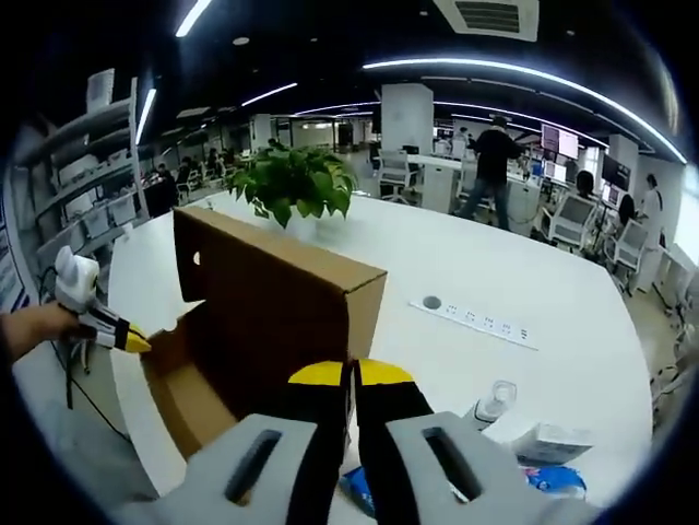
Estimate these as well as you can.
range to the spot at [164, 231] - 35 inches
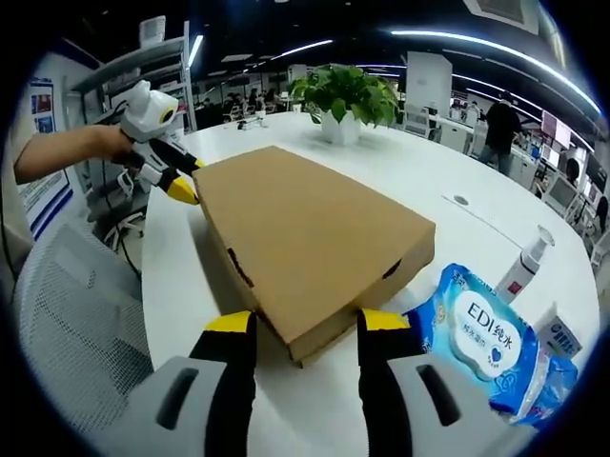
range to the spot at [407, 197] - 14 inches
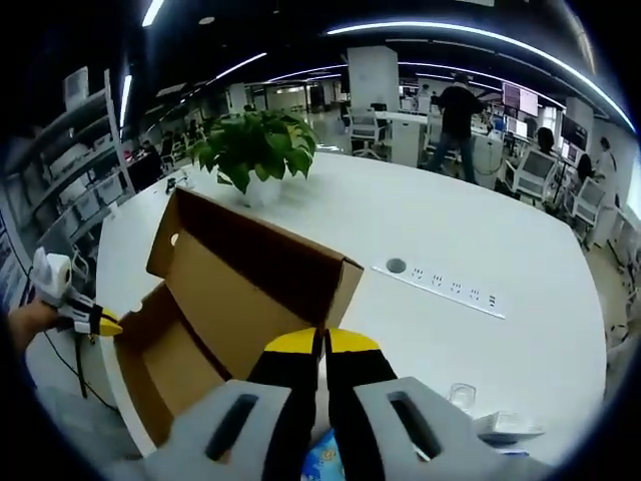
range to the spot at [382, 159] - 121 inches
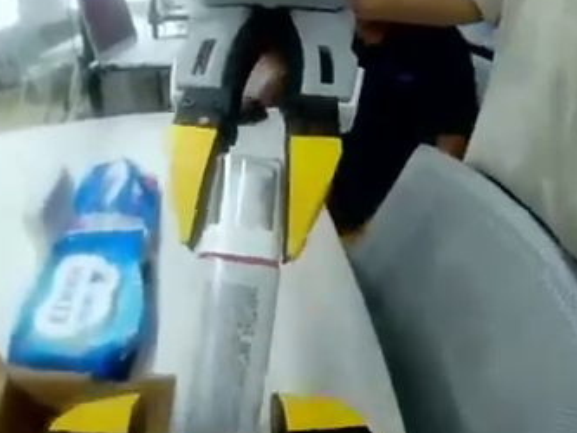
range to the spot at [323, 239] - 17 inches
